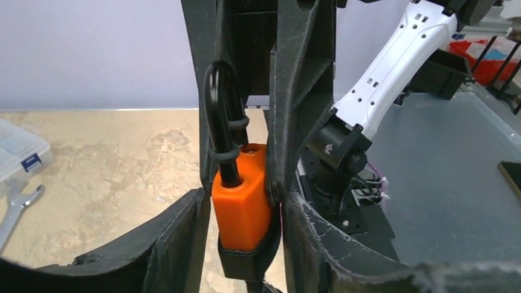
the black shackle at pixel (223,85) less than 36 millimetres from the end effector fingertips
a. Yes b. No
b
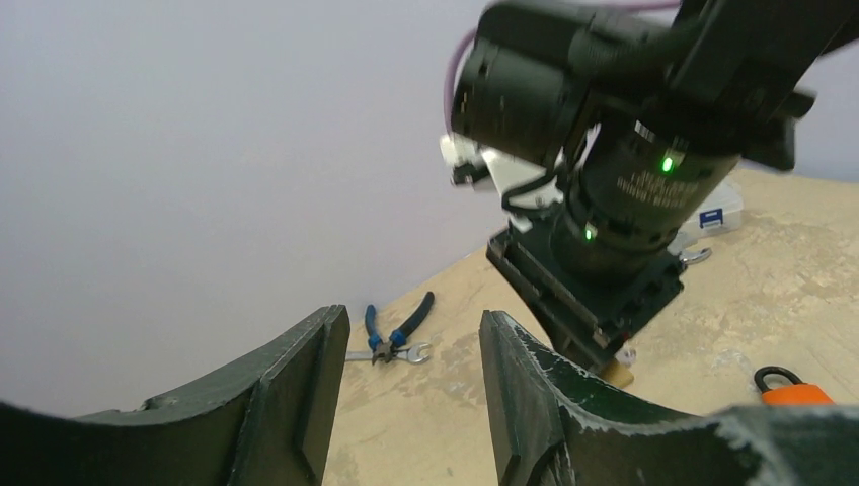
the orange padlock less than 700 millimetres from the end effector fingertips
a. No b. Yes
b
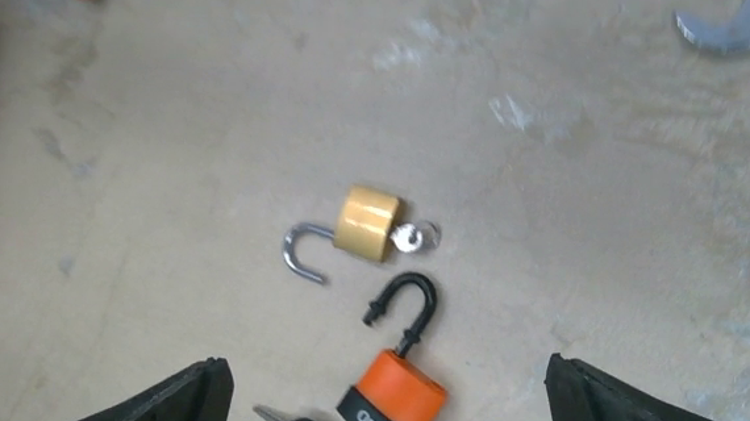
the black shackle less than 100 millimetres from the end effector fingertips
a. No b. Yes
a
